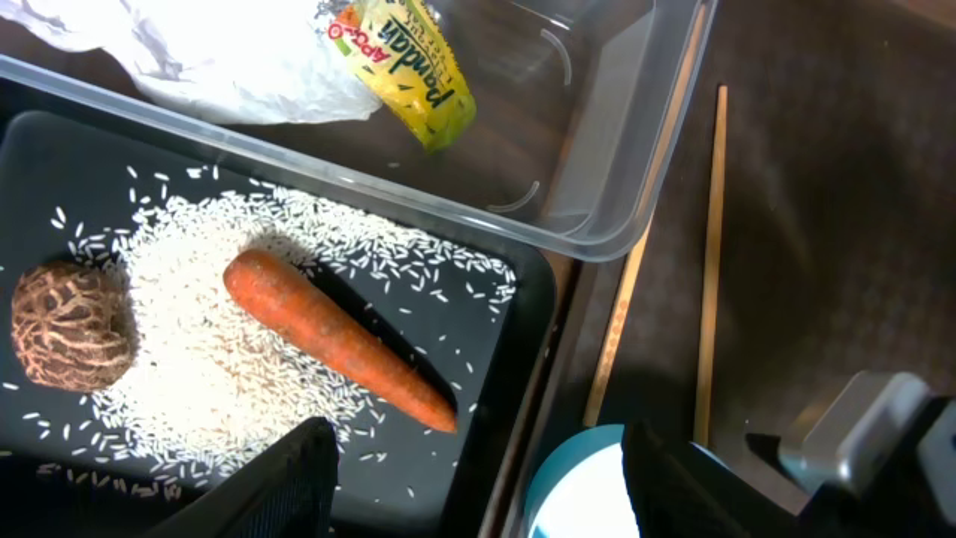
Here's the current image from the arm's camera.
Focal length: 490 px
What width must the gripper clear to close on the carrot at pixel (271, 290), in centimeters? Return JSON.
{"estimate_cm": 2.3}

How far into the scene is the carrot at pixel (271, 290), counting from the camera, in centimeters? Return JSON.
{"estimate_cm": 21.3}

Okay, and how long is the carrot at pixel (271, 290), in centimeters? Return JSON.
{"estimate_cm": 12.8}

